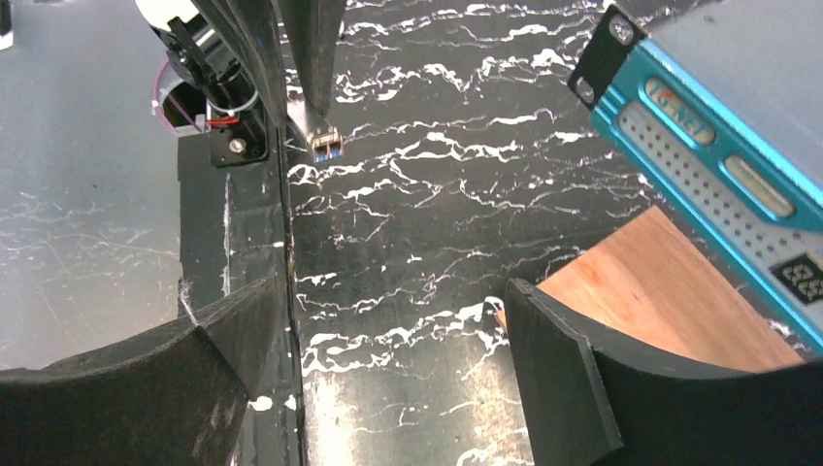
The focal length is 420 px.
The way the small metal bracket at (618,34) must go, vertically in the frame, to land at the wooden board at (641,283) is down.
To come in line with the gripper, the small metal bracket has to travel across the image to the left.
Pushing the wooden board at (641,283) to the small metal bracket moves it, in depth from the camera, closer
To line up with the wooden board at (641,283), the gripper should sidestep right.
